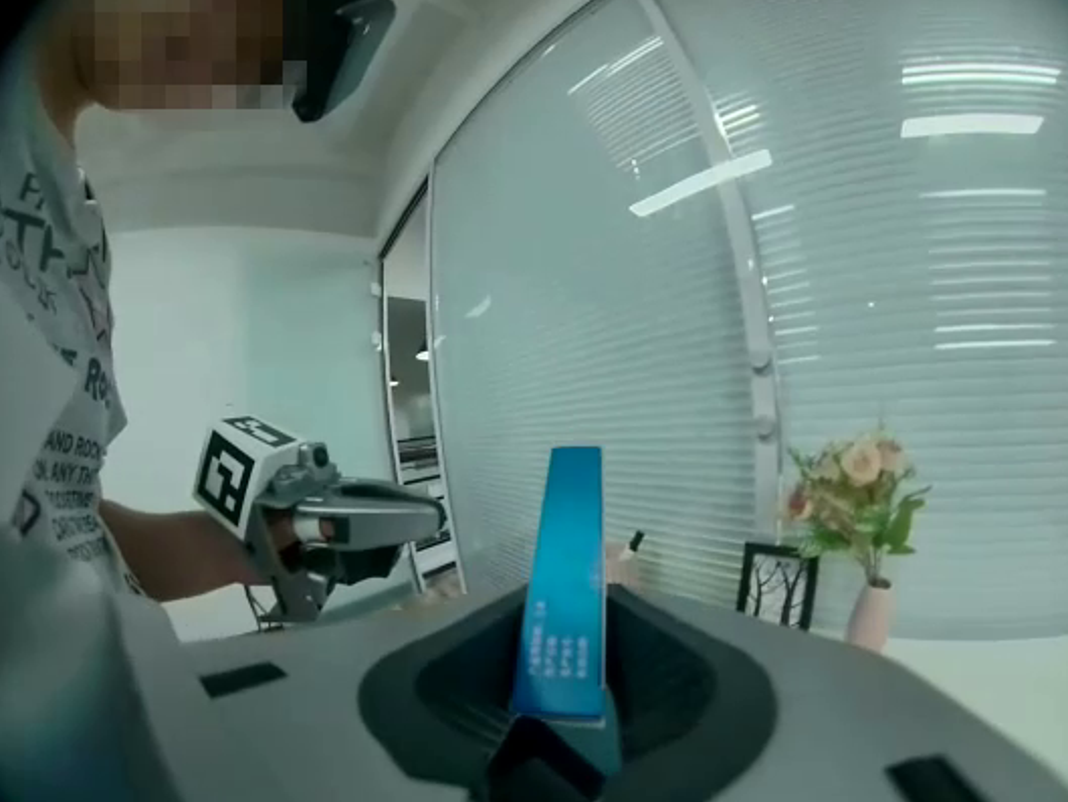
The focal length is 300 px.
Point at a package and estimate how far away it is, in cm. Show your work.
Location: (566, 590)
Endpoints: (529, 584), (604, 584)
Size in pixels = 604 - 529 = 75 px
True size ≈ 2.4 cm
Depth = focal length · true size / size in pixels = 300 · 2.4 / 75 = 9.6 cm
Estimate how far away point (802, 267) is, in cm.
34.3
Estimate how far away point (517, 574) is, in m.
0.908
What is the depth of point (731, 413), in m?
0.451
